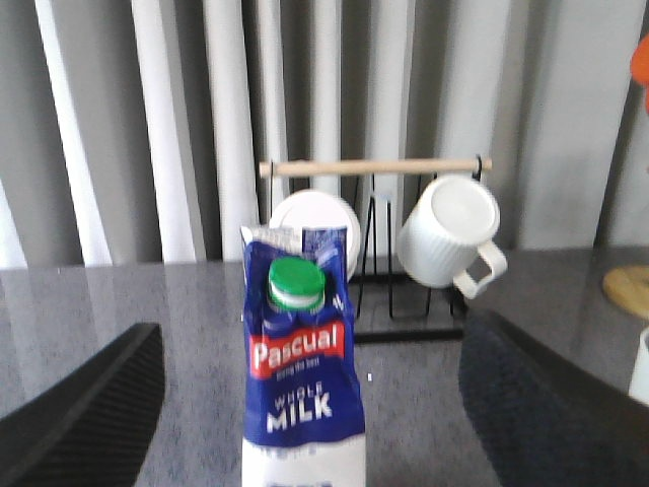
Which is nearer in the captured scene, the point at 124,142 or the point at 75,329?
the point at 75,329

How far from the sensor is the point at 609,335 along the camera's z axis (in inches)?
21.28

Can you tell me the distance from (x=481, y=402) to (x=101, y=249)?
665 mm

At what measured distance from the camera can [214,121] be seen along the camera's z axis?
62.7 centimetres

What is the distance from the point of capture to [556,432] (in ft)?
0.243

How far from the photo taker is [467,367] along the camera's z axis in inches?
4.09

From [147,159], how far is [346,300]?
1.643 feet

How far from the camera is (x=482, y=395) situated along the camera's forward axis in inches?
3.84

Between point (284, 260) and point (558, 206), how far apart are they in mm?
580

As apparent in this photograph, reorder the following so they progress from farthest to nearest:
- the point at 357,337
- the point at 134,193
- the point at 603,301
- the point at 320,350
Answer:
the point at 134,193 > the point at 603,301 > the point at 357,337 > the point at 320,350

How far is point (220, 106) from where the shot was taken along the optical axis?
1.994ft

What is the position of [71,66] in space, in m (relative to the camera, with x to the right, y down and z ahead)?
(-0.294, -0.179, 0.581)

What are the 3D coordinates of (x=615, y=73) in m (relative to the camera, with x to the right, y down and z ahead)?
(0.368, -0.187, 0.636)

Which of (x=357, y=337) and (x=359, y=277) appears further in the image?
(x=359, y=277)

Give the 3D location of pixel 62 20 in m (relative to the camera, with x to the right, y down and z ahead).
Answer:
(-0.295, -0.224, 0.562)

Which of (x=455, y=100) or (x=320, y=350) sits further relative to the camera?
(x=455, y=100)

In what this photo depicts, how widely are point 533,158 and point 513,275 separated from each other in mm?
165

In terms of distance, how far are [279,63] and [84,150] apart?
26.3cm

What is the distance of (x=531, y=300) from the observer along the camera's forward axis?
616 millimetres

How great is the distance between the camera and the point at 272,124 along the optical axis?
2.027ft

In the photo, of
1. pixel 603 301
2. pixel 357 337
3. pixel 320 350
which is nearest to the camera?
pixel 320 350

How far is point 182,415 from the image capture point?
426 millimetres

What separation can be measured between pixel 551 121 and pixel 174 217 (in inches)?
20.41
